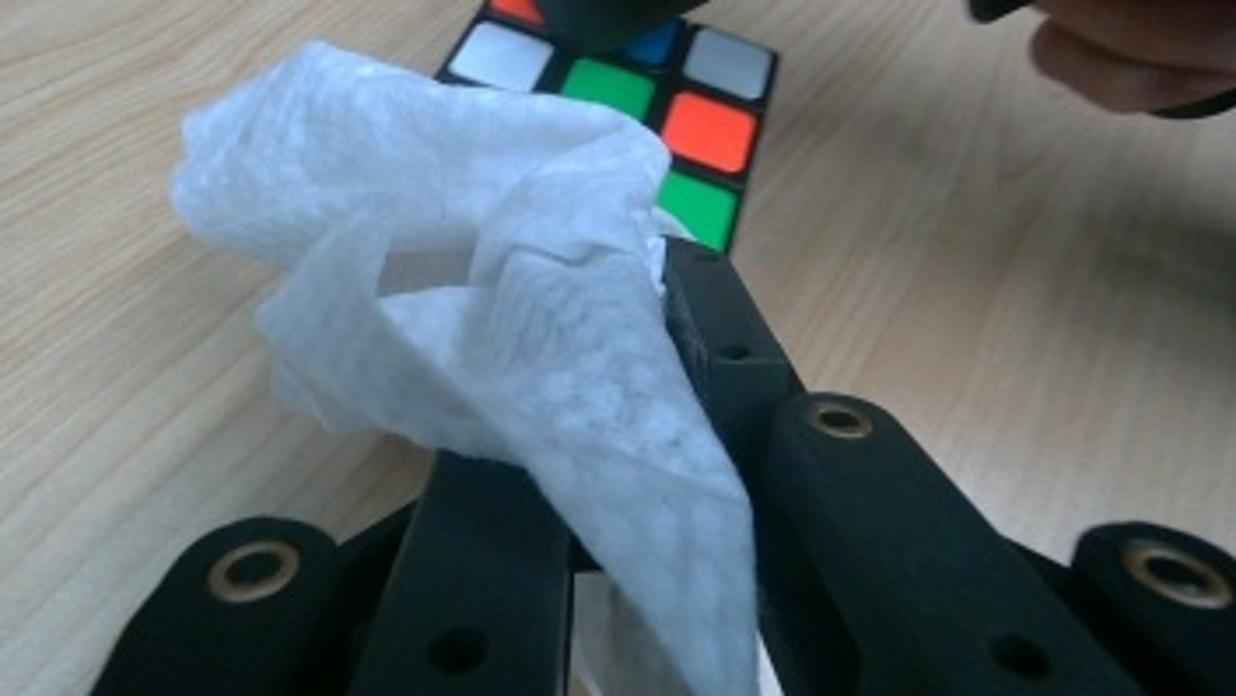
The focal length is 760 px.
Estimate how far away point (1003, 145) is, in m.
0.22
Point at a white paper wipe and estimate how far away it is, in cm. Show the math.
Position in the image: (449, 208)
Endpoints: (442, 445), (657, 139)
Apparent size = √((657 − 442)² + (445 − 139)²) = 374 px
Actual size ≈ 4.0 cm
Depth = focal length × actual size / apparent size = 760 × 4.0 / 374 = 8.1 cm
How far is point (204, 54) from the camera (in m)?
0.19
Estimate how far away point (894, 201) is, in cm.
20.3
